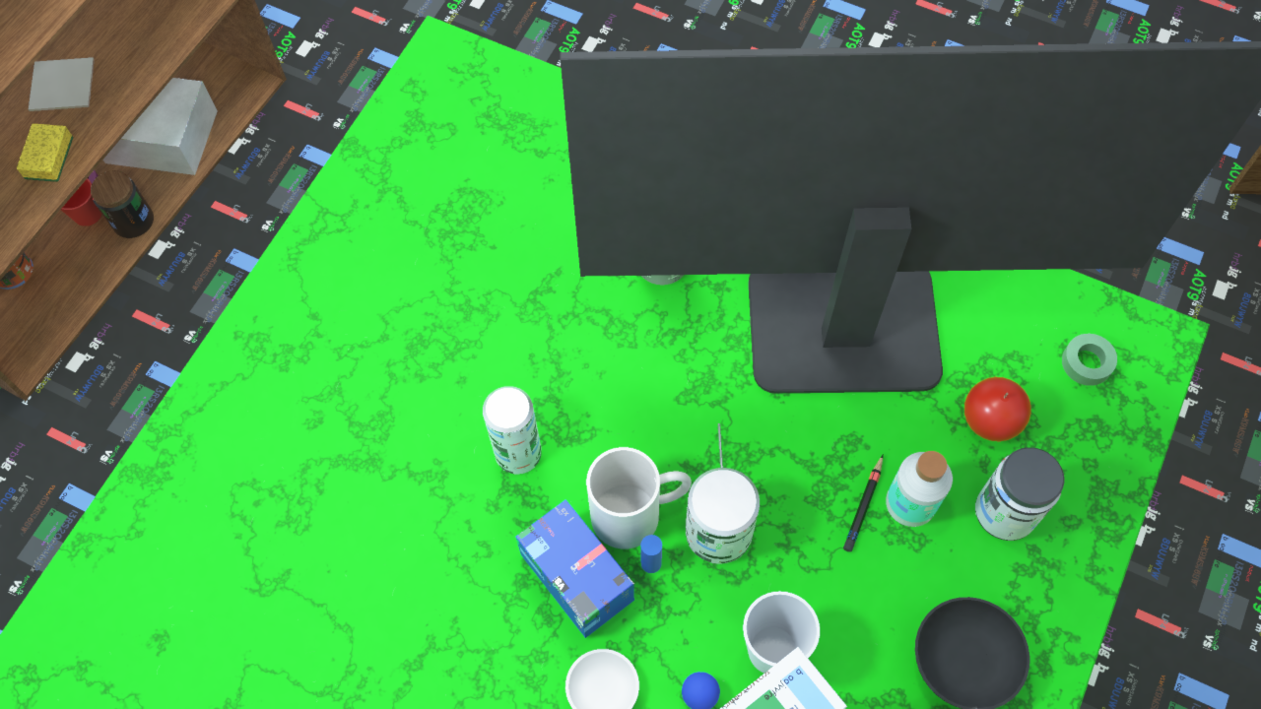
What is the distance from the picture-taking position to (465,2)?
9.147 feet

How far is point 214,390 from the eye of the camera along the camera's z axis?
155.1 centimetres

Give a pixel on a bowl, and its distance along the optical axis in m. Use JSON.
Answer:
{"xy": [971, 653], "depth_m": 1.408}

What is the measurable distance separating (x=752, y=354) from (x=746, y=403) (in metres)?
0.062

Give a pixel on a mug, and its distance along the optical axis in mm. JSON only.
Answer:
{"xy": [628, 492], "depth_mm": 1488}

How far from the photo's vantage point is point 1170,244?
99.33 inches

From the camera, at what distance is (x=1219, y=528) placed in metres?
2.285

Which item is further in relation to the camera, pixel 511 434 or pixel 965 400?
pixel 965 400

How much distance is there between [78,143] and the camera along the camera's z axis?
2305mm

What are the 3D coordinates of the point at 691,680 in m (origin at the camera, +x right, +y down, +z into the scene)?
(0.062, 0.336, 1.368)

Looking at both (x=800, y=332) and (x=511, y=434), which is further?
(x=800, y=332)

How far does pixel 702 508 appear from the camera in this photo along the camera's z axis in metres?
1.368

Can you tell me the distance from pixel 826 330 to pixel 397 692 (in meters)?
0.620

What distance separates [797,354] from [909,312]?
14.6 centimetres

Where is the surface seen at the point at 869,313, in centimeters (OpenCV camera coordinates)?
(26.6, -4.5, 147.7)

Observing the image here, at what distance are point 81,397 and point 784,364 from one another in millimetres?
1462

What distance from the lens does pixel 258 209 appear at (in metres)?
2.578

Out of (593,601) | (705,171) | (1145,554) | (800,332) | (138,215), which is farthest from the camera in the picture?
(138,215)

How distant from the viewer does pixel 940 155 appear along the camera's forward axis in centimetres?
124.0
